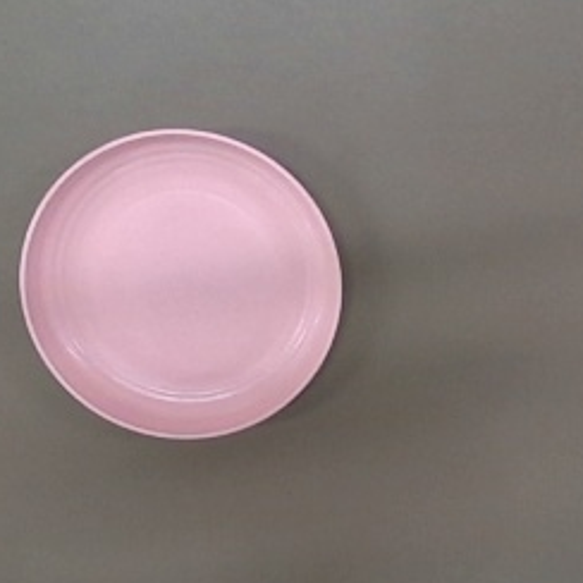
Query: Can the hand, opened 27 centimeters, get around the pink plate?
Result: Yes
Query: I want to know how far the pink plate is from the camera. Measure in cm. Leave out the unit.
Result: 59.6
